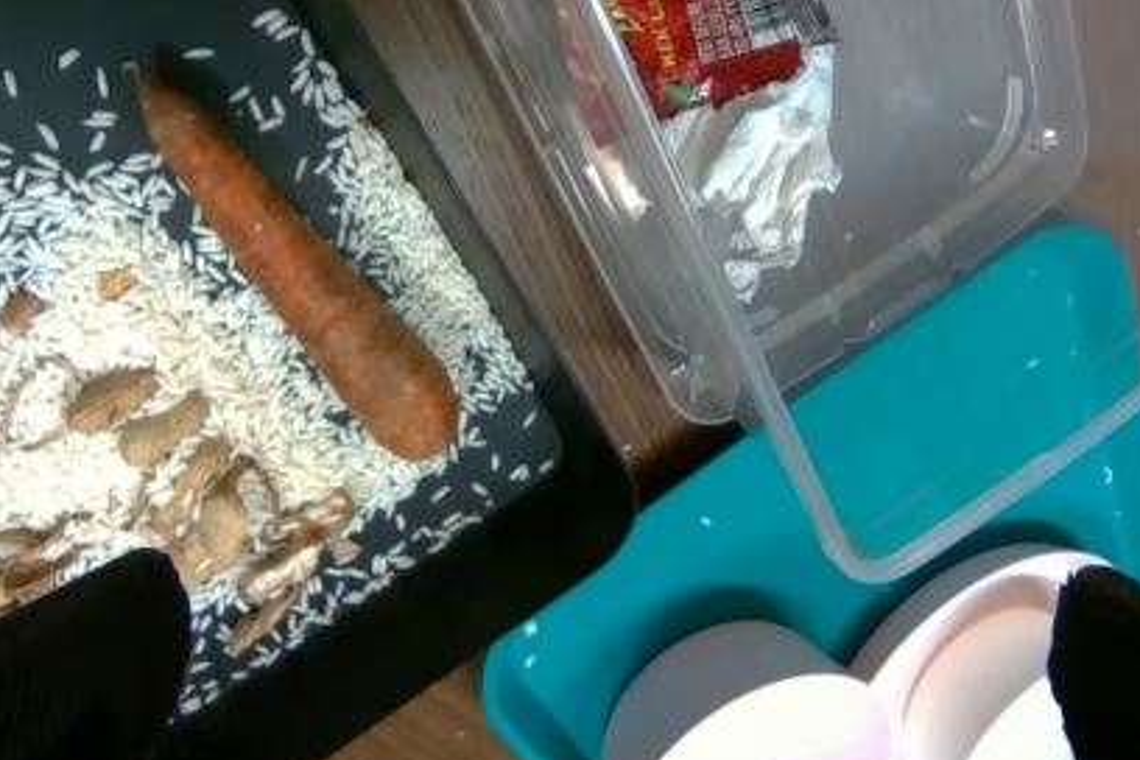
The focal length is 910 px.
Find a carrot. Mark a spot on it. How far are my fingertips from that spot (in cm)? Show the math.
Where the fingertips would meet: pixel (613, 601), depth ≈ 9.5 cm
Carrot: pixel (370, 350), depth ≈ 24.4 cm
Forward = object depth - fingertip depth = 24.4 - 9.5 = 14.9 cm
Right of the fingertips ≈ -6.7 cm
Down from the fingertips ≈ -1.5 cm
Distance = sqrt(forward^2 + right^2 + down^2) = sqrt(14.9^2 + (-6.7)^2 + (-1.5)^2) = 16.4 cm
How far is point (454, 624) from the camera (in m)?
0.294
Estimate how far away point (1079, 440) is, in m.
0.256
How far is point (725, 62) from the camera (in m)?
0.233
